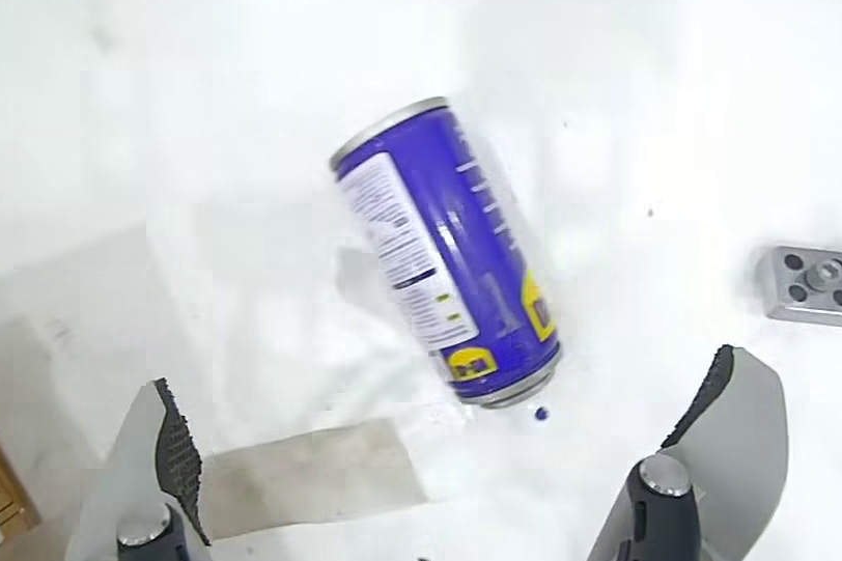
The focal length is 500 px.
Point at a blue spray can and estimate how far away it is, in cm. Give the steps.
Position in the image: (411, 175)
Endpoints: (382, 120), (522, 399)
Span in pixels = sqrt((522 - 382)^2 + (399 - 120)^2) = 312 px
Physical span: about 9.7 cm
Distance from the camera = focal length * physical span / span in pixels = 500 * 9.7 / 312 = 15.5 cm
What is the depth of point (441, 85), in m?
0.18
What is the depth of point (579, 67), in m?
0.17
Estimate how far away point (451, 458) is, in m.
0.23
